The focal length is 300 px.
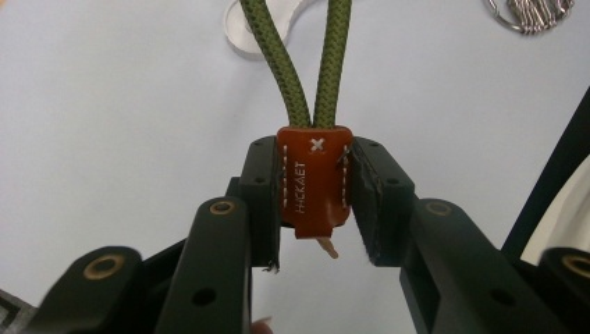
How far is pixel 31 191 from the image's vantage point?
0.850ft

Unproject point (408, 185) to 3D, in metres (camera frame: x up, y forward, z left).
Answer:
(-0.005, 0.079, -0.030)

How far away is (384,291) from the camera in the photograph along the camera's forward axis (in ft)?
0.888

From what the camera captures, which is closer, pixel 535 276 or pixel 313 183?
pixel 535 276

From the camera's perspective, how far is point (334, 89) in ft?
0.335

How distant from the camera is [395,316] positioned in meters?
0.270

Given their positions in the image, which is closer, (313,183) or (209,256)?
(209,256)

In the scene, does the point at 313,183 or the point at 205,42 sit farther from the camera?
the point at 205,42

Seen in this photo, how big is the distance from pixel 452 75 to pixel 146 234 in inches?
12.51

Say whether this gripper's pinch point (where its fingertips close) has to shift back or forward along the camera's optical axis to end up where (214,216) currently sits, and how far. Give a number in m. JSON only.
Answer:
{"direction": "back", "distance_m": 0.034}

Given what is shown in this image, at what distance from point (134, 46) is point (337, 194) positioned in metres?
0.258

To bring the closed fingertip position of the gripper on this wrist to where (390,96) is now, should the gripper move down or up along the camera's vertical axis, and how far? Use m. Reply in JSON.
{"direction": "up", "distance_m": 0.062}

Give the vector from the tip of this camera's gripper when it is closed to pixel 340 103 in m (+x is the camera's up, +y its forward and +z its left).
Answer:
(0.054, 0.172, -0.037)

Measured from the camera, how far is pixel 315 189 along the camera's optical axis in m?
0.106

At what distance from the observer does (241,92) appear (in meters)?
0.275

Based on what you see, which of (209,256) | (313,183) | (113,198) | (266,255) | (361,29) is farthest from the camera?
(361,29)

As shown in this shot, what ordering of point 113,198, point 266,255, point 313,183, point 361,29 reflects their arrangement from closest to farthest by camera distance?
1. point 266,255
2. point 313,183
3. point 113,198
4. point 361,29

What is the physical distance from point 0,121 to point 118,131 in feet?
0.329

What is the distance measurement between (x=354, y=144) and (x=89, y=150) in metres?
0.254

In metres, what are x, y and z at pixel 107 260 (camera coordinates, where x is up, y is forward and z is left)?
(-0.019, 0.062, 0.039)

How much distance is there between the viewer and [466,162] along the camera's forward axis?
28.3 cm

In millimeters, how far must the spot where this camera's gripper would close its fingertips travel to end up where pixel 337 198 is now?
20

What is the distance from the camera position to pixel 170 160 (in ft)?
0.879

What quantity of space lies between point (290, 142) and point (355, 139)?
1.07 inches

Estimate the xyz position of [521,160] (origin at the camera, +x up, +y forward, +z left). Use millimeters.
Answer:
(6, 287, -216)

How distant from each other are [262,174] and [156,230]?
0.217 m

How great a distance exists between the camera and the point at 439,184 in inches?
11.04
